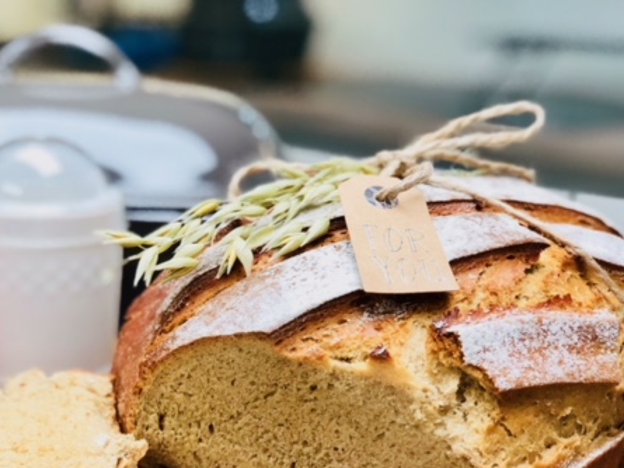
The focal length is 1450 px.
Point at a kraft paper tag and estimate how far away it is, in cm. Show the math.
Pixel: (394, 240)
Edges: (351, 178), (431, 290)
Size in the image = √((431 - 351)² + (290 - 178)²) = 138 px
Actual size ≈ 5.3 cm
Depth = focal length · actual size / size in the image = 1450 · 5.3 / 138 = 55.7 cm
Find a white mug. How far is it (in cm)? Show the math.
Pixel: (27, 265)
Edges: (2, 380), (52, 142)
Size in the image = √((52 - 2)² + (380 - 142)²) = 243 px
Actual size ≈ 12.0 cm
Depth = focal length · actual size / size in the image = 1450 · 12.0 / 243 = 71.6 cm
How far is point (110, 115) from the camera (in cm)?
80.1
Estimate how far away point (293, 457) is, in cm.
56.7
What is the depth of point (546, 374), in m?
0.538
